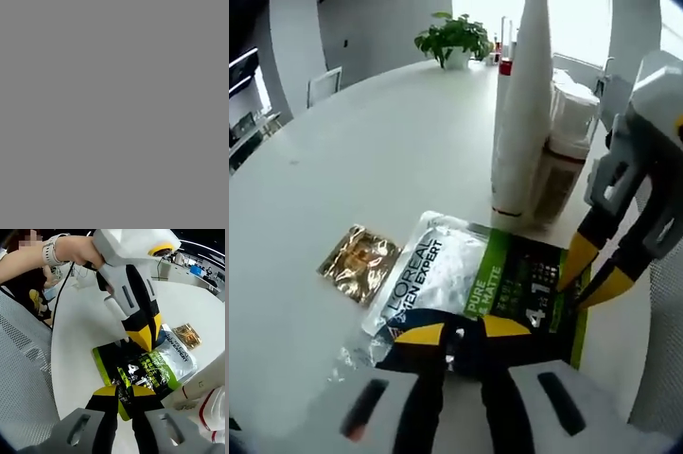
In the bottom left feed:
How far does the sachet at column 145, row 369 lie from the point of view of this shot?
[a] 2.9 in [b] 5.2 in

b

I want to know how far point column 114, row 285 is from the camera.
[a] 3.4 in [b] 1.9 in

a

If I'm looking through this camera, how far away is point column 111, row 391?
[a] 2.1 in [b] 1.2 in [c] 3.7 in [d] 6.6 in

c

